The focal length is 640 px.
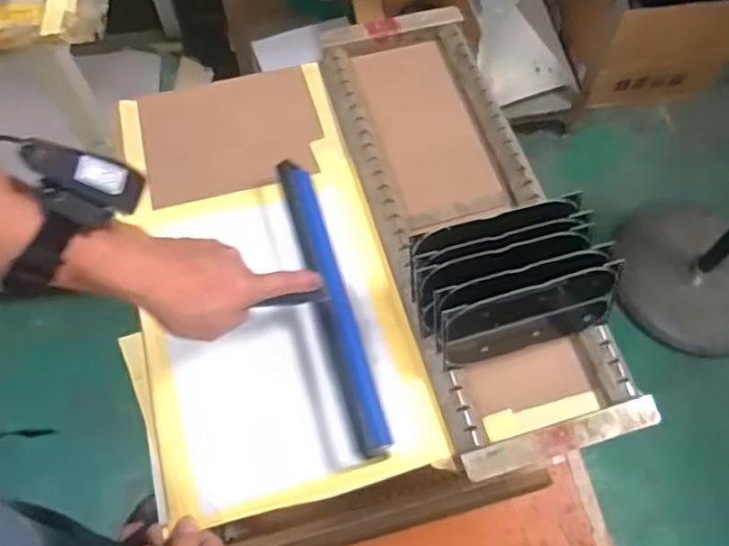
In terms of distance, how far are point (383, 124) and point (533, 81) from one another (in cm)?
96.9

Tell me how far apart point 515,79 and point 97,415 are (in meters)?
1.277

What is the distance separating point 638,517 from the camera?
1.311 meters

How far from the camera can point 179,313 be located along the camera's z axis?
0.466 meters

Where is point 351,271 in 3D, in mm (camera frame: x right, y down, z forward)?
(-13, -1, 651)

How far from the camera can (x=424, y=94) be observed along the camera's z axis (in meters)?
0.771

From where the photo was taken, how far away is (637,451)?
1.366 meters

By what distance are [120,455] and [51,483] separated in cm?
13.8

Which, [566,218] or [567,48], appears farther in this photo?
[567,48]

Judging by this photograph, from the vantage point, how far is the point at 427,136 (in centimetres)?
74.7

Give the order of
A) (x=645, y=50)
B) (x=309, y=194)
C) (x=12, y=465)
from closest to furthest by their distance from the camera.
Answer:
(x=309, y=194)
(x=12, y=465)
(x=645, y=50)

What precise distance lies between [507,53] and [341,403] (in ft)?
4.471

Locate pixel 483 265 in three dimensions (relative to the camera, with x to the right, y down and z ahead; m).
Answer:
(0.102, -0.006, 0.543)

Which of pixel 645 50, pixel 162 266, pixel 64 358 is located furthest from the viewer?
pixel 645 50

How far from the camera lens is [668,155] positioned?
1697mm

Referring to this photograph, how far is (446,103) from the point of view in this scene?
76.0 centimetres

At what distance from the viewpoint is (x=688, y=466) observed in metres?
1.330

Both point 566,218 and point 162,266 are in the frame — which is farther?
point 566,218

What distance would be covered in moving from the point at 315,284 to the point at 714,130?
1643 millimetres

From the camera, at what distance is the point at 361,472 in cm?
56.2

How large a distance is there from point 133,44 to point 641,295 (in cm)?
144.7

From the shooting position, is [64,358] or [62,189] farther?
[64,358]

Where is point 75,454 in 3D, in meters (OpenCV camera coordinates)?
(-0.608, 0.383, 1.337)
